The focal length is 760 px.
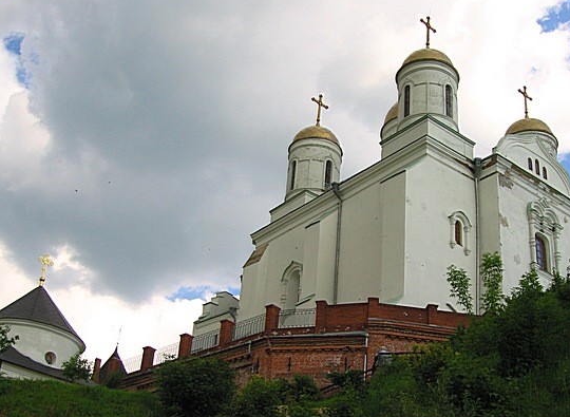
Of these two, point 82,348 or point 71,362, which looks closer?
point 71,362

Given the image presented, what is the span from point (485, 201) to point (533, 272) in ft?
21.2

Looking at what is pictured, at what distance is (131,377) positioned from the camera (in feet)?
88.2

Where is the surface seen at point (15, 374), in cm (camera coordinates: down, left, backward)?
(566, 920, -2599)

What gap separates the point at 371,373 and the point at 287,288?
12.3 m

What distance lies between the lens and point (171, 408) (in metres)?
18.2

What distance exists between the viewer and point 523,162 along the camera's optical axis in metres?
28.4

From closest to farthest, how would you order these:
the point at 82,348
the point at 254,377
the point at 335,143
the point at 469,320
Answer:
1. the point at 254,377
2. the point at 469,320
3. the point at 82,348
4. the point at 335,143

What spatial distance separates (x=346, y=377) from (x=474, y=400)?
5.93m

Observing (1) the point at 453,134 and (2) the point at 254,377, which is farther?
(1) the point at 453,134

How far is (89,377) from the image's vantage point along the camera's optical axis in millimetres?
26333

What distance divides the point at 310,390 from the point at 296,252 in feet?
44.3

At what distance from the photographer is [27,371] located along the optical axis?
26.6 metres

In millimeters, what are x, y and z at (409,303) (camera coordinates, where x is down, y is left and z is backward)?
(2940, -3838, -23571)

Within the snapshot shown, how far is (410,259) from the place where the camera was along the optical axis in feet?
79.9

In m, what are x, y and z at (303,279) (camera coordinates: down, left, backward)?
(2.65, -0.69, -28.53)

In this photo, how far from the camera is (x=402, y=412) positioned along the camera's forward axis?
39.6 feet

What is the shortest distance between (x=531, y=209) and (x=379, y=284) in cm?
643

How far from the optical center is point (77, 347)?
30230mm

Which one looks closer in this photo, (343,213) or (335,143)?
(343,213)

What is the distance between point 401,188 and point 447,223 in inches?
77.7

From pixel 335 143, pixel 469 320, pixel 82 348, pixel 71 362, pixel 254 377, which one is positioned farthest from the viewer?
pixel 335 143

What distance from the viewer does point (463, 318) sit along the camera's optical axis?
21.4m
